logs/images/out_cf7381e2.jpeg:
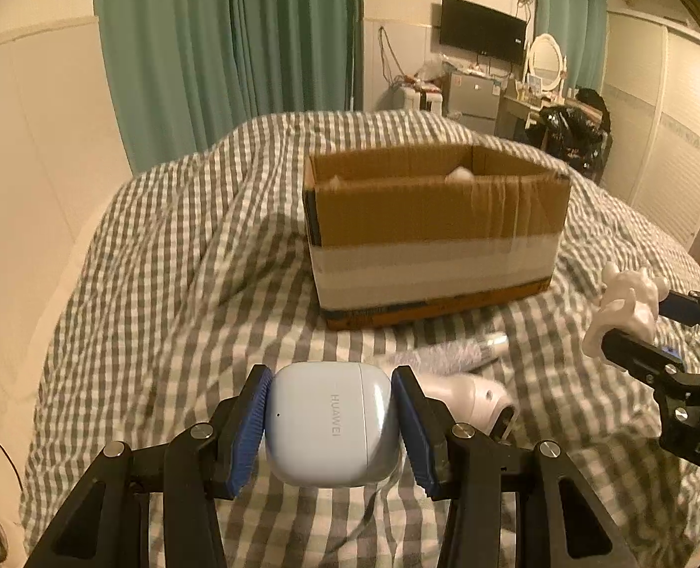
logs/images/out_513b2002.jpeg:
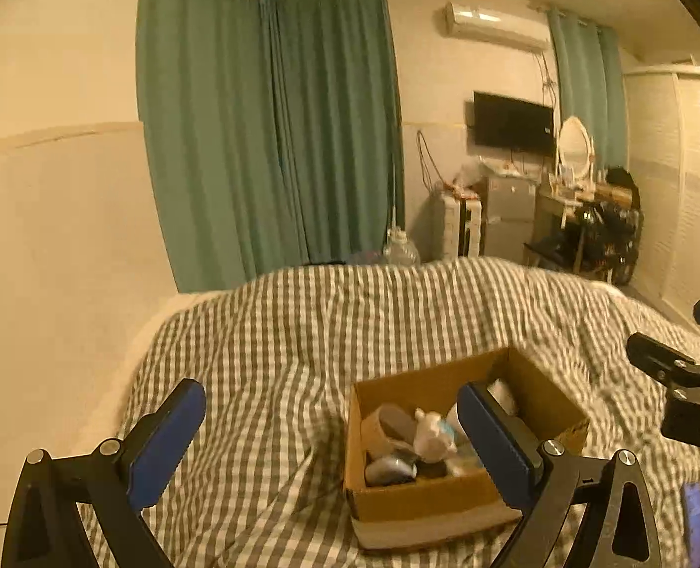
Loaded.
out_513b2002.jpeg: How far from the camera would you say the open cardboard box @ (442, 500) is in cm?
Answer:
17.6 centimetres
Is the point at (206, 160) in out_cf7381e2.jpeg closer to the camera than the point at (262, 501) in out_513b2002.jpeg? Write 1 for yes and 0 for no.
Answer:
0
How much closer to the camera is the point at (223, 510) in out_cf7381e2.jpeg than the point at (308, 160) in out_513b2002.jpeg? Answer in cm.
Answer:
214.4 centimetres
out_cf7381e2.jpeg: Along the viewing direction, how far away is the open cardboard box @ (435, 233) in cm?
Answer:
19.7 centimetres
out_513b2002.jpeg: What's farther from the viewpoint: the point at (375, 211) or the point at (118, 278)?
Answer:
the point at (375, 211)
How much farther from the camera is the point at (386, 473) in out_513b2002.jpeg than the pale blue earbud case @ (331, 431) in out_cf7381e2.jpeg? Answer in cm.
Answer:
18.9 centimetres
